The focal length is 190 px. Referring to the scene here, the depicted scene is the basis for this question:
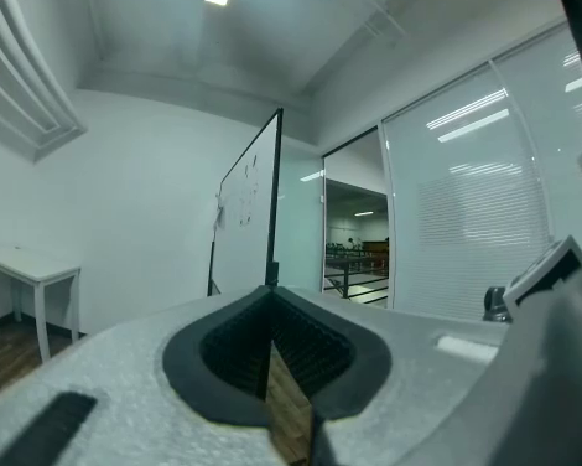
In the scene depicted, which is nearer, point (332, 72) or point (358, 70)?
point (358, 70)

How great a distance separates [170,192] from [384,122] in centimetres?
225.6

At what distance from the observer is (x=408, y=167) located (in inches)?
56.91

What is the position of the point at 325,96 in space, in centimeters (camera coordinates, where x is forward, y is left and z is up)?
(235.2, -56.8, 202.5)

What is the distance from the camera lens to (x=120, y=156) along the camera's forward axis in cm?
129.6

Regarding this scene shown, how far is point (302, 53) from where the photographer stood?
1816 mm

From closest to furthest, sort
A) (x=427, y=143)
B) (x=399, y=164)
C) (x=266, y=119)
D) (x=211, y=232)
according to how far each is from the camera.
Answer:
1. (x=427, y=143)
2. (x=399, y=164)
3. (x=211, y=232)
4. (x=266, y=119)

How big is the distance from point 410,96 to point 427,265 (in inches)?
59.86

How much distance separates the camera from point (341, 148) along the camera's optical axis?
7.215ft

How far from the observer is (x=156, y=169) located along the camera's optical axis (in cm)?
149.0

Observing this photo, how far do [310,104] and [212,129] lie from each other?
1.688 metres

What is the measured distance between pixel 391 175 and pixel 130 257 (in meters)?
2.529

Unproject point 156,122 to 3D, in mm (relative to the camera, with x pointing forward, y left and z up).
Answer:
(1451, 1415, 1133)

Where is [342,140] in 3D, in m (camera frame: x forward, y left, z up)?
(2.100, -0.656, 1.108)

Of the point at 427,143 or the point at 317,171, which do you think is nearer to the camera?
the point at 427,143

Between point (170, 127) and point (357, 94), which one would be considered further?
point (357, 94)

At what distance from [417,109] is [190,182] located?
7.496 ft

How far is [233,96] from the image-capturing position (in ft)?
6.292

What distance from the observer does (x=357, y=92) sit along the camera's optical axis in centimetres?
186.9

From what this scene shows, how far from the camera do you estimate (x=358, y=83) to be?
183.7cm

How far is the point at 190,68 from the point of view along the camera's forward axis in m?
1.608

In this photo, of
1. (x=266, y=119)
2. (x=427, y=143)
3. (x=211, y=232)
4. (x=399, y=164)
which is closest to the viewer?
(x=427, y=143)

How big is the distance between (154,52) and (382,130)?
2983mm
